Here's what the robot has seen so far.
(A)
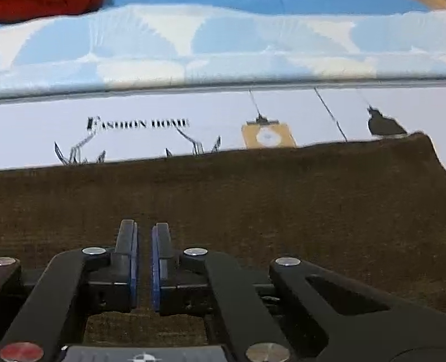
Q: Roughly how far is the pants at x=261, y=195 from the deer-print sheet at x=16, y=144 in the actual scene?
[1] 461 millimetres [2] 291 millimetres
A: [2] 291 millimetres
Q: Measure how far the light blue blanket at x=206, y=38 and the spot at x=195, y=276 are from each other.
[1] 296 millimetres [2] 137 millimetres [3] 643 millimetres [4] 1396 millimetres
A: [3] 643 millimetres
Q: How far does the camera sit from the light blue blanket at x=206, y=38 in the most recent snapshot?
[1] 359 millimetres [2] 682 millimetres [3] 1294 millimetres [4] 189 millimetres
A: [2] 682 millimetres
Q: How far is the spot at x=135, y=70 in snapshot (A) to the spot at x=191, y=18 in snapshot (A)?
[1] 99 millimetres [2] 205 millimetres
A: [2] 205 millimetres
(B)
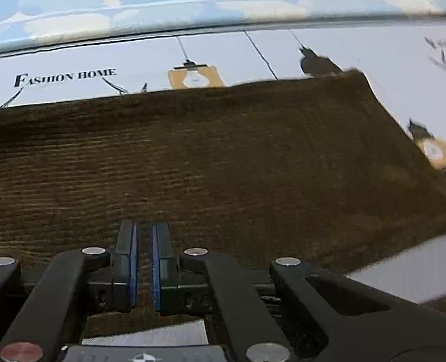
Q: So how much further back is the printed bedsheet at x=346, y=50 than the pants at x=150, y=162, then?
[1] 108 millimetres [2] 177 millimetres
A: [2] 177 millimetres
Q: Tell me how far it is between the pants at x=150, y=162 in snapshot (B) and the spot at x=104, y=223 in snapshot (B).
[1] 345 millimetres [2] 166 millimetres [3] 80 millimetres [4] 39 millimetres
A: [3] 80 millimetres
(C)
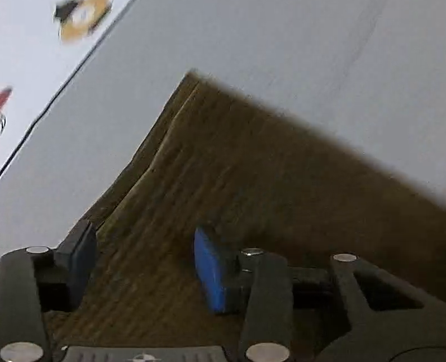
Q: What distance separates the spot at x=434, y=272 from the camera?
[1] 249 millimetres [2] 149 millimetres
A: [2] 149 millimetres
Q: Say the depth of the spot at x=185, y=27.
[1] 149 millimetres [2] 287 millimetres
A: [2] 287 millimetres
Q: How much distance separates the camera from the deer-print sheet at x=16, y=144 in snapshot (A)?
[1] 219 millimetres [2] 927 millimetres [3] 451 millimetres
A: [3] 451 millimetres
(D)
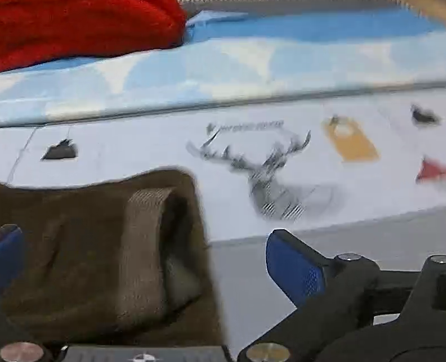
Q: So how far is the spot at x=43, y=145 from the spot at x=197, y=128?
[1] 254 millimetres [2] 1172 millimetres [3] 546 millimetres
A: [1] 254 millimetres
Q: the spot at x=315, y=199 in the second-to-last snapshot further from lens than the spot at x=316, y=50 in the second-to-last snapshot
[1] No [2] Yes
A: [1] No
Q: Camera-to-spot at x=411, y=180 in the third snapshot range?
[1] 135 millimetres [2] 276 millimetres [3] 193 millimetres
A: [3] 193 millimetres
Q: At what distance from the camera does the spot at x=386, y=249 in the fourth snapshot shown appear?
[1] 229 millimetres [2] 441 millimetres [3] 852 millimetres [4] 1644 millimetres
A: [2] 441 millimetres
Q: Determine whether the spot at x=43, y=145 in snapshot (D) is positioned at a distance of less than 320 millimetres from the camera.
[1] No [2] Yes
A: [1] No
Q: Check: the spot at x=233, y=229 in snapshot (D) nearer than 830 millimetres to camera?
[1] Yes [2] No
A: [1] Yes
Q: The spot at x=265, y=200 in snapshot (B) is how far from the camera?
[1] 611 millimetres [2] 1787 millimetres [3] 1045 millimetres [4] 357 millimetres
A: [4] 357 millimetres
